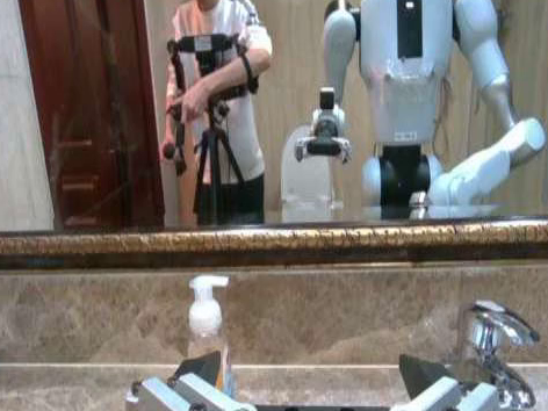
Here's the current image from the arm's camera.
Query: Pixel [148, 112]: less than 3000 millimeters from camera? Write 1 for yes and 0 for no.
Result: 1
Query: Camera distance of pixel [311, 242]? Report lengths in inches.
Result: 21.6 inches.
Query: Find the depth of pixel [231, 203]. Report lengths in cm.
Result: 121.0 centimeters.
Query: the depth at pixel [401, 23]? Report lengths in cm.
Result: 74.3 centimeters.
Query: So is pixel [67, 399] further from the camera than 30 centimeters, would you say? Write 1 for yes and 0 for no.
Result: 1
